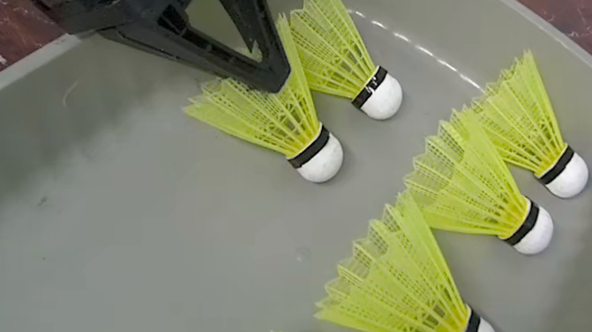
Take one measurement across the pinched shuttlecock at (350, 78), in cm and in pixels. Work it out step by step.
Physical size ≈ 7.3 cm
Opposite edges: (301, 7), (378, 119)
Apparent size = √((378 - 301)² + (119 - 7)²) = 136 px
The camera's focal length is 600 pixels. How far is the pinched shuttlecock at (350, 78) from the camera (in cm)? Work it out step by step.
Distance = focal length · physical size / apparent size = 600 · 7.3 / 136 = 32.2 cm
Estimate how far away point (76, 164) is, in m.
0.286
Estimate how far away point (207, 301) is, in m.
0.271
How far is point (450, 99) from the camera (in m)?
0.384
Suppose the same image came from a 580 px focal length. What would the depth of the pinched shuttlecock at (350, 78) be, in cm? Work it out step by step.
Distance = focal length · physical size / apparent size = 580 · 7.3 / 136 = 31.1 cm
